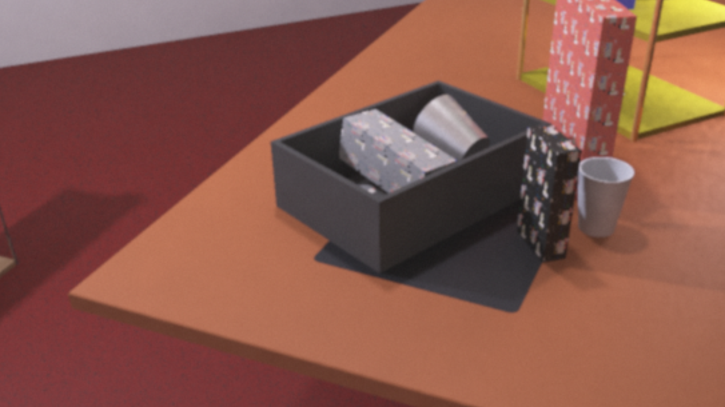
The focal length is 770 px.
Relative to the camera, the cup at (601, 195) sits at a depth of 4 feet.
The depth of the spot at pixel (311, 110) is 5 feet.
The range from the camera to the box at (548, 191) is 4 feet.
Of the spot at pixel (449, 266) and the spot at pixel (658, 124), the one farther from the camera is the spot at pixel (658, 124).
